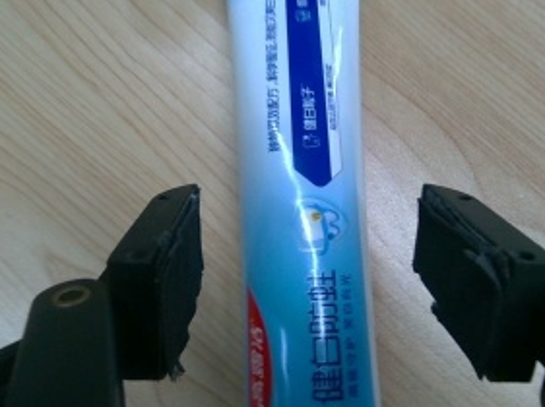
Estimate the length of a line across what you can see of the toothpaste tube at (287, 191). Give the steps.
Actual span ≈ 3.6 cm
Edge pixels: (241, 194), (361, 188)
Span in the image = sqrt((361 - 241)^2 + (194 - 188)^2) = 120 px
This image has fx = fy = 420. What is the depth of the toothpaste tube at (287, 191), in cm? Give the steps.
Distance = focal length * actual span / span in the image = 420 * 3.6 / 120 = 12.6 cm
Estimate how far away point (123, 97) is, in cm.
16.8
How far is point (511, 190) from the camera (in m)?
0.148
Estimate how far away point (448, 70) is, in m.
0.160
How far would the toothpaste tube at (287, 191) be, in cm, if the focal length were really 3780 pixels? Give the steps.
Distance = focal length * actual span / span in the image = 3780 * 3.6 / 120 = 113.4 cm
